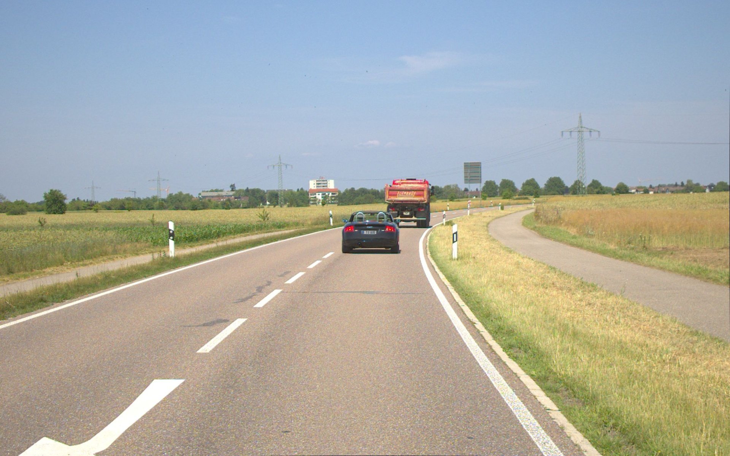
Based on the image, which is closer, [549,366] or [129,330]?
[549,366]

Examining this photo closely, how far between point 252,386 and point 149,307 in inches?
325

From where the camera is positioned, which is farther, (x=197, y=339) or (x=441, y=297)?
(x=441, y=297)

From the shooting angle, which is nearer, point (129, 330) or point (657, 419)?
point (657, 419)

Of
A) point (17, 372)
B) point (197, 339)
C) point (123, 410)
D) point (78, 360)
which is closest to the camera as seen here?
point (123, 410)

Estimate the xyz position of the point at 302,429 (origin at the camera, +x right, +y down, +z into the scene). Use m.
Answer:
(-0.41, 1.38, 8.74)

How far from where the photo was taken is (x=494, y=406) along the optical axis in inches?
392

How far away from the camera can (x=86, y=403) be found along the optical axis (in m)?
9.91

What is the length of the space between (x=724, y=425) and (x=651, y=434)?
0.54 m

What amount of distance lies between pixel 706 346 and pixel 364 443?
8091 mm

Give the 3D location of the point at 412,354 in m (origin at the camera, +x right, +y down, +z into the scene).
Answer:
(0.51, 1.33, 13.23)

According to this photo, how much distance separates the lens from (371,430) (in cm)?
880

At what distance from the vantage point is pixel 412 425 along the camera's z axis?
909 cm

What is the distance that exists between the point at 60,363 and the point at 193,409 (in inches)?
125

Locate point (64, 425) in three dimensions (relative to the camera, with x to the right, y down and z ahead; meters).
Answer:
(-2.03, 1.37, 8.87)

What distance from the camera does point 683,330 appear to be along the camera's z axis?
16.9 metres

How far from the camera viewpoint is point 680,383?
11.1 m

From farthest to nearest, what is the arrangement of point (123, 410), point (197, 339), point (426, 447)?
1. point (197, 339)
2. point (123, 410)
3. point (426, 447)

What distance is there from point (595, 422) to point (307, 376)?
3.14 metres

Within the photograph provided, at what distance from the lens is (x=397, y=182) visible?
255 feet

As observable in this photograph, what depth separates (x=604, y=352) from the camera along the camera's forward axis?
12.9 metres

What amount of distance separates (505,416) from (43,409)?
3.39 meters

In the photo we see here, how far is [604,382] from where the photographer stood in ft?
35.2
